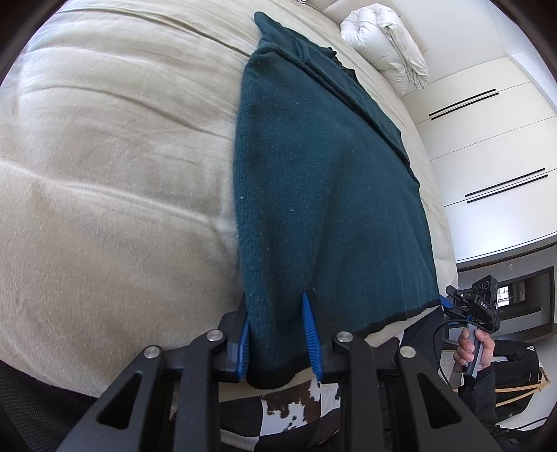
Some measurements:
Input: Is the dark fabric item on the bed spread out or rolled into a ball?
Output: It is spread out across the bed.
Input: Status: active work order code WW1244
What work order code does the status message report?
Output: The work order code is WW1244.
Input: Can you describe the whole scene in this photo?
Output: A dark teal piece of fabric, which looks like a garment, lies on a pale beige bed cover, with a bundled white item beyond it. White furniture with dark horizontal slots stands on the right, near a hand holding a dark device. Blue gripper fingers reach in from the bottom of the view.
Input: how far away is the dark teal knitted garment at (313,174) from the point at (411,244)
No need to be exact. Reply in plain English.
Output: About 24 centimetres apart.
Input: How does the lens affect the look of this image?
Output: The wide-angle lens makes straight edges look curved, especially toward the sides.
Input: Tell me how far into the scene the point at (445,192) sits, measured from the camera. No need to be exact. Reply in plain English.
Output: It's about 146 centimetres away.
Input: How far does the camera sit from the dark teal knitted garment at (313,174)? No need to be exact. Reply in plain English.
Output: Close to 17 centimetres.
